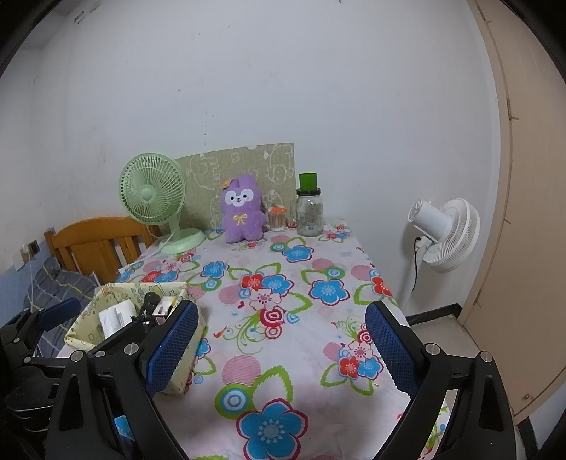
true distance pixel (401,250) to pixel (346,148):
49.7 centimetres
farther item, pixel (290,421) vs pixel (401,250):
Pixel (401,250)
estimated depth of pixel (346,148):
68.0 centimetres
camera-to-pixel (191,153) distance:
68.1 centimetres
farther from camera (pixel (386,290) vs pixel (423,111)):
Pixel (423,111)
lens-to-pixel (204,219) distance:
78.9 centimetres
